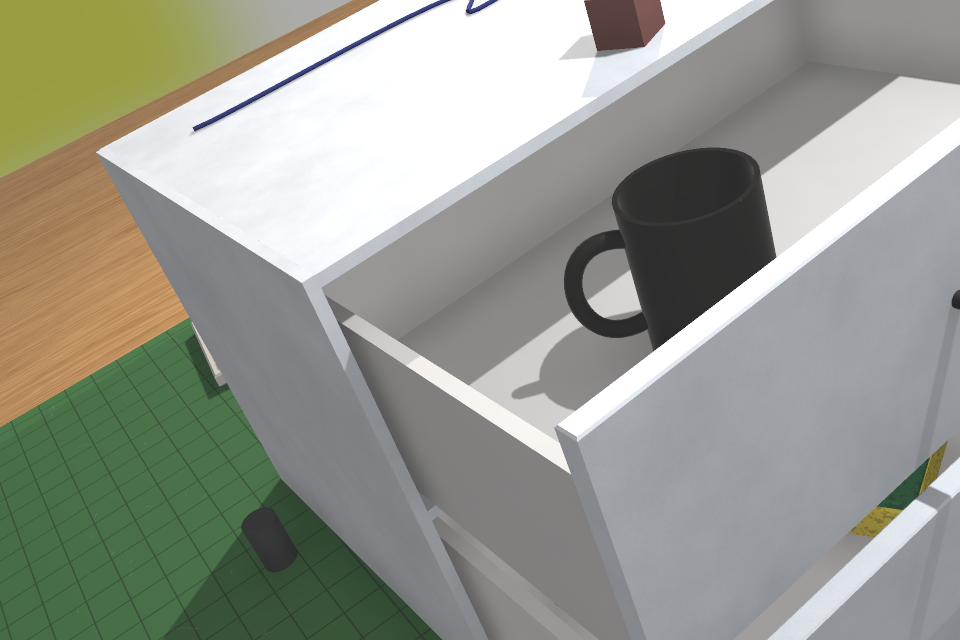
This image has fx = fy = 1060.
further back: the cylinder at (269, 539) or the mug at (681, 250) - The cylinder.
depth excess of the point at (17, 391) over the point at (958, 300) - 252.4cm.
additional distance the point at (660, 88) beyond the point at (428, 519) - 19.8cm.
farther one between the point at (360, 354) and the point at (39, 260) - The point at (39, 260).
